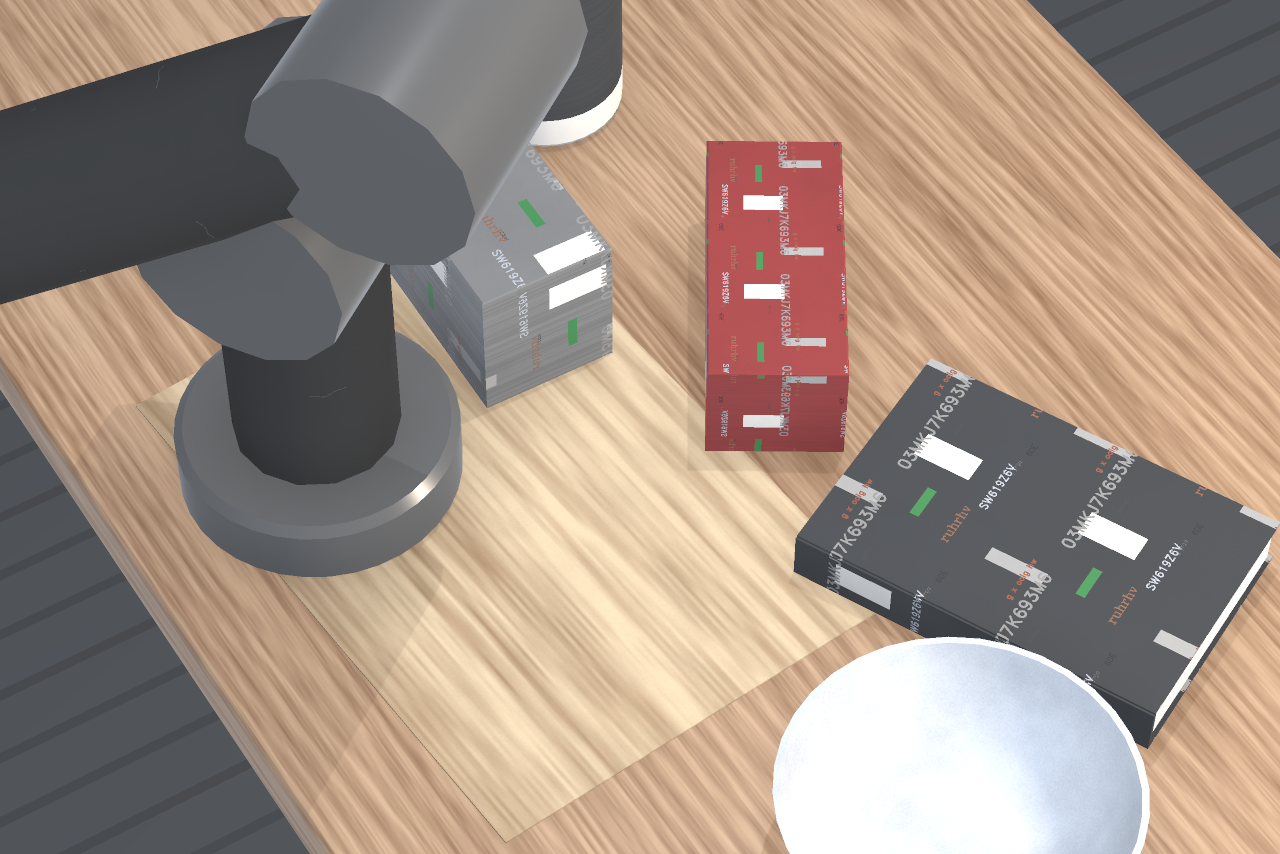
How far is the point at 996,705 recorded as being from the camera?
4.964 ft

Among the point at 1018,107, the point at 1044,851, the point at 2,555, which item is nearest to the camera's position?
the point at 1044,851

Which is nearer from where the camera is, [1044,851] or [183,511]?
[1044,851]

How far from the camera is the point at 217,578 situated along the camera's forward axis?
1582mm

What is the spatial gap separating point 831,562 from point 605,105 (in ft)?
0.95

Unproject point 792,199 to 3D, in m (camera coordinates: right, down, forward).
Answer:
(0.069, -0.102, 1.646)

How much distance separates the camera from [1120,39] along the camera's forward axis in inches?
113.34

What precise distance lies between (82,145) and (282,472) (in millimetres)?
219

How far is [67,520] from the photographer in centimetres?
257.9

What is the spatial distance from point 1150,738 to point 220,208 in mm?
447

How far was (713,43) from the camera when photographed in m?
1.78

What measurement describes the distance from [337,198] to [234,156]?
1.65 inches

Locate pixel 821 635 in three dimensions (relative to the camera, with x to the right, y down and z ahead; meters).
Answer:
(0.077, 0.089, 1.563)

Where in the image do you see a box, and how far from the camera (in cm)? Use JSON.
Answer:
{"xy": [775, 297], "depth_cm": 160.9}

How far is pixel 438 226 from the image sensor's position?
1368 millimetres

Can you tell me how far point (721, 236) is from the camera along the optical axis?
1.63 metres

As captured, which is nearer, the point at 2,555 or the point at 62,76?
the point at 62,76

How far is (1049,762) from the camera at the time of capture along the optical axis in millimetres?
1505
